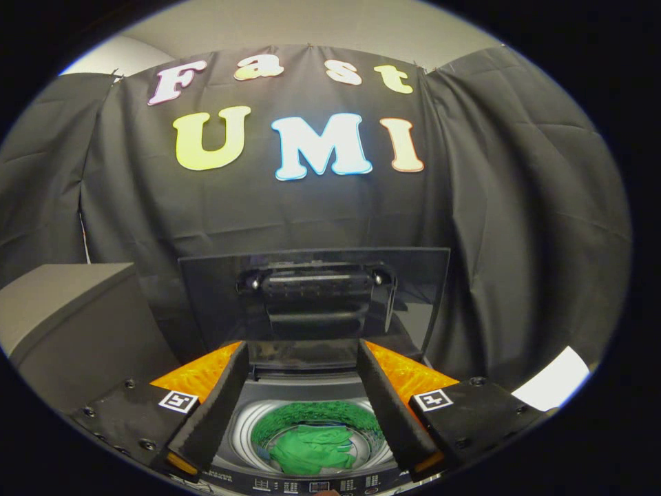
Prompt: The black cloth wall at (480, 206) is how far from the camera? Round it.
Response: Looks like 73 cm.

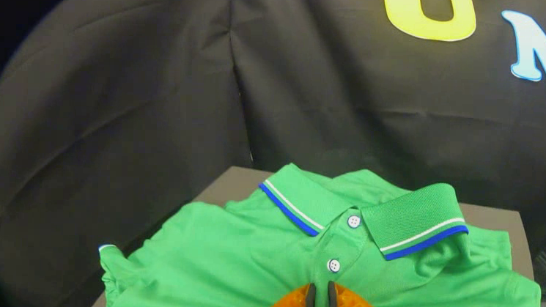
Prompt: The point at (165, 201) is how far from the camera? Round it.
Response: Looks like 65 cm.

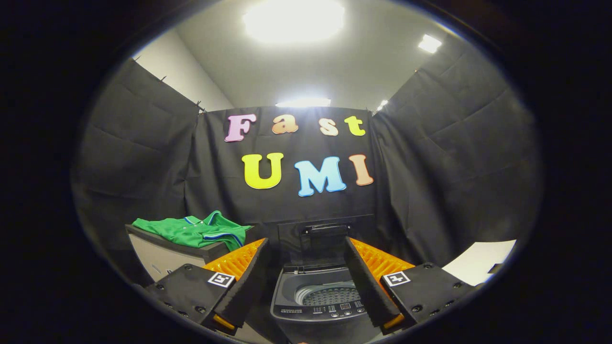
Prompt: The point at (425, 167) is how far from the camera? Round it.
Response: Looks like 84 cm.

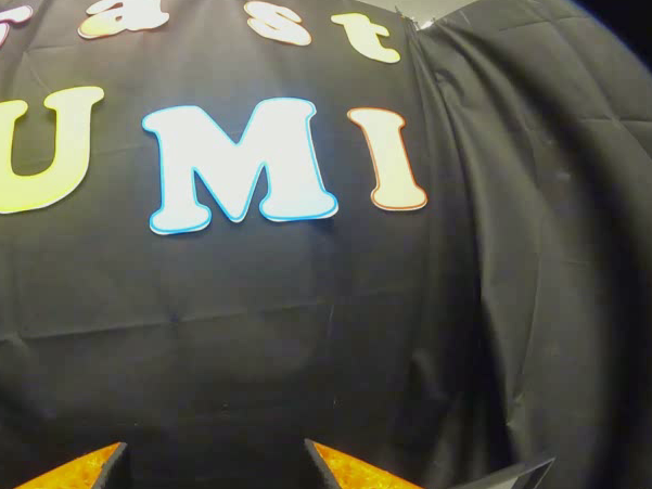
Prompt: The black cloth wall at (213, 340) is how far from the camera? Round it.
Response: Looks like 58 cm.

